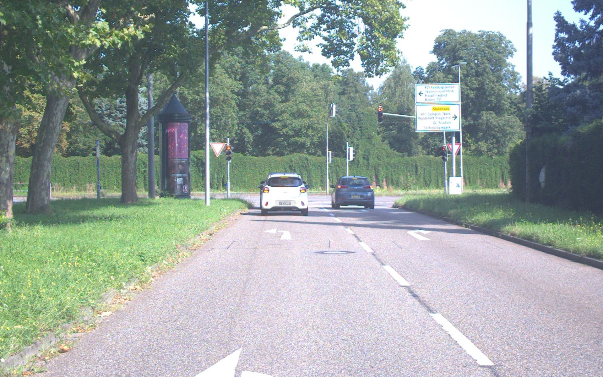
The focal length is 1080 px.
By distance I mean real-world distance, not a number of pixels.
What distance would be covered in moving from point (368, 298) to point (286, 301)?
1.07m

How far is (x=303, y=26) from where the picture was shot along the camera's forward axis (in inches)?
1742

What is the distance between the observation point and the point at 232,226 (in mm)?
29891

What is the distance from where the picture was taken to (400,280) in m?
15.0

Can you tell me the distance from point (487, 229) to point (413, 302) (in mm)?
16752

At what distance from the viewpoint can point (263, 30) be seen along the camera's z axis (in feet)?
150

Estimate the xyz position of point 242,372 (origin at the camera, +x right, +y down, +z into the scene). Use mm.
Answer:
(-422, 1382, 7963)

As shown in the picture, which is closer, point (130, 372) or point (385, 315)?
point (130, 372)

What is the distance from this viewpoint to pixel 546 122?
4244cm

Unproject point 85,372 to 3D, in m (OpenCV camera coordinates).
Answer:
(-1.58, 1.38, 7.93)

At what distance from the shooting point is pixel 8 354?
25.7 ft

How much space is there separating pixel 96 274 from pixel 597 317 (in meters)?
5.51

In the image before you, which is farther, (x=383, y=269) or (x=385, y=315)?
(x=383, y=269)

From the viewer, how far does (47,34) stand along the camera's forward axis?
19.7m

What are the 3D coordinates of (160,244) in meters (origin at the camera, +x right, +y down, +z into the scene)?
(-2.29, 0.98, 17.70)

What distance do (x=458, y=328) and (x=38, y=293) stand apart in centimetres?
402

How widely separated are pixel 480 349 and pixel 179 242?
11027 millimetres

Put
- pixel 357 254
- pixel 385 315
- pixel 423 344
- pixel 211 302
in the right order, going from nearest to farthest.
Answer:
pixel 423 344, pixel 385 315, pixel 211 302, pixel 357 254

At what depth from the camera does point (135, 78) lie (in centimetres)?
4191

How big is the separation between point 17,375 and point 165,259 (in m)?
9.02

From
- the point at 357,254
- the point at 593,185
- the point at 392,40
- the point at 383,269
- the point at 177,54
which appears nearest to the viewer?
the point at 383,269

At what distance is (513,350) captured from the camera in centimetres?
915
